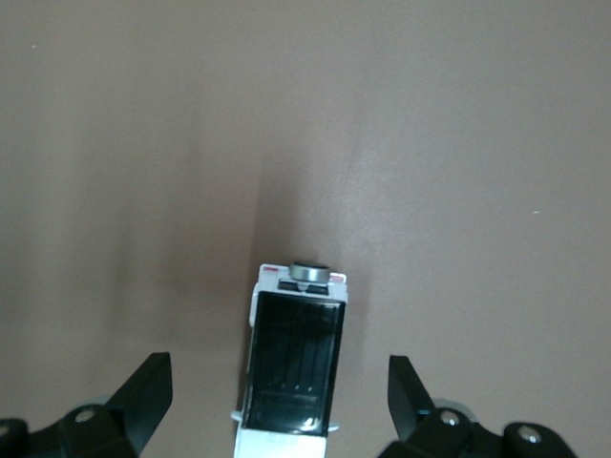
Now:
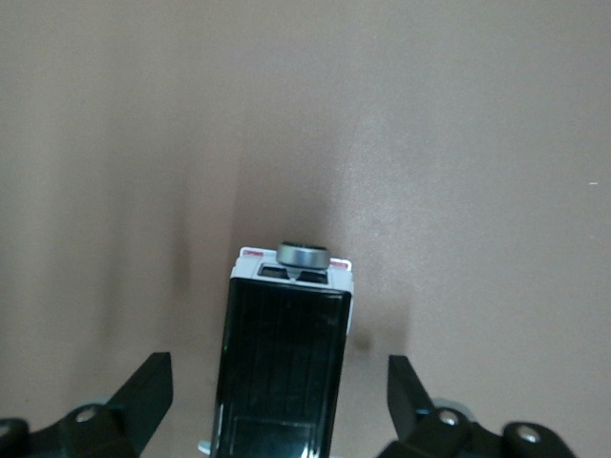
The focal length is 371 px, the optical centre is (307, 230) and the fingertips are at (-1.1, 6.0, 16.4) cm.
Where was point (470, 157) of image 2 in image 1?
[440, 191]
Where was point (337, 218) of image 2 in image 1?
[335, 240]
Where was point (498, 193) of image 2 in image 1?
[462, 219]
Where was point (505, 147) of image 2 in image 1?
[467, 183]
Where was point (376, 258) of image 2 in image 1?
[365, 271]
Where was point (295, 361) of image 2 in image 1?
[305, 351]
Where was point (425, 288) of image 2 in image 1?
[404, 294]
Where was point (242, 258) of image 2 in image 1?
[263, 273]
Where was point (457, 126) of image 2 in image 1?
[430, 167]
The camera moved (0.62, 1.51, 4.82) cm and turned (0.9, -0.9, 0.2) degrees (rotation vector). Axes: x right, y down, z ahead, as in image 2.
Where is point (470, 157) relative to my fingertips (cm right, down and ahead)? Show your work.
Same point in image 1: (440, 191)
Lens distortion: small
With the camera's turn undone = (440, 191) rotated by (-0.9, 0.9, -0.2) degrees = (446, 196)
Shift in y = 196 - 157 = 39 px
Pixels from centre = 196 - 230 = -34 px
Depth = (focal length · move down - pixels from centre · move ahead) / shift = (371 · 1.51 - (-34) · 4.82) / 39 = (560.21 - (-163.88)) / 39 = 724.09 / 39 = 18.6 cm
Right of the camera = (x - centre x) · depth / focal length = (470 - 307) · 18.6 / 371 = 8.2 cm
Down from the camera = (y - centre y) · depth / focal length = (157 - 230) · 18.6 / 371 = -3.7 cm
Offset = (right, down, depth) - fingertips = (8.2, -3.7, 18.6) - (-1.1, 6.0, 16.4) = (9.3, -9.7, 2.2) cm
Between the fingers? no
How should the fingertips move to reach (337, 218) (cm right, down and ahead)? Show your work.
Same point in image 1: (335, 240)
Lens distortion: small
With the camera's turn undone = (335, 240) rotated by (-0.9, 0.9, -0.2) degrees = (341, 246)
Shift in y = 246 - 218 = 28 px
Pixels from centre = 246 - 230 = 16 px
Depth = (focal length · move down - pixels from centre · move ahead) / shift = (371 · 1.51 - 16 · 4.82) / 28 = (560.21 - 77.12) / 28 = 483.09 / 28 = 17.3 cm
Right of the camera = (x - centre x) · depth / focal length = (337 - 307) · 17.3 / 371 = 1.4 cm
Down from the camera = (y - centre y) · depth / focal length = (218 - 230) · 17.3 / 371 = -0.6 cm
Offset = (right, down, depth) - fingertips = (1.4, -0.6, 17.3) - (-1.1, 6.0, 16.4) = (2.5, -6.6, 0.9) cm
Between the fingers? no
